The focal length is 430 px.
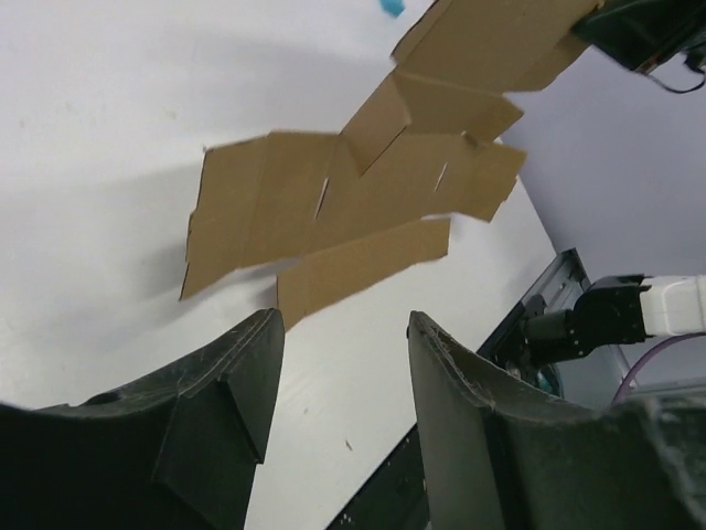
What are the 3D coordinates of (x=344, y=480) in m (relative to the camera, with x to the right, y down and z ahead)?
(-0.009, 0.152, 0.308)

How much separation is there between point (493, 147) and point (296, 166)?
0.260m

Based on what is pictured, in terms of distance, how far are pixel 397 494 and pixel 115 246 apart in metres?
0.271

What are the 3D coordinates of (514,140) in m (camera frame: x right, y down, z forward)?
(0.283, -0.231, 0.775)

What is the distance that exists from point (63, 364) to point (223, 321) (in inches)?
3.60

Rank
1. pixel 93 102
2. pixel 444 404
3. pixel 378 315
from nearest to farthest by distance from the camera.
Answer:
pixel 444 404, pixel 93 102, pixel 378 315

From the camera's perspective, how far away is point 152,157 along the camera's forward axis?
0.285 m

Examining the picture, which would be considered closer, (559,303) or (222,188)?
(222,188)

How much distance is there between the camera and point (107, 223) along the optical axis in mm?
251

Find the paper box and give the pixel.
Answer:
(331, 210)

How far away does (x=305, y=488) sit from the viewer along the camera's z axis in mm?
285

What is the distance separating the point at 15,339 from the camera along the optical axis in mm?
205

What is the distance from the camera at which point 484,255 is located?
566 mm

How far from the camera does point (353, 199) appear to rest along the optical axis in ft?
1.067

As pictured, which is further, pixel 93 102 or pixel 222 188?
pixel 93 102

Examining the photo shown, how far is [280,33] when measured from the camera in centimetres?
41.9

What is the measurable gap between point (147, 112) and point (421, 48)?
0.620ft

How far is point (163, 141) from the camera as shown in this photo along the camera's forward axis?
294 millimetres
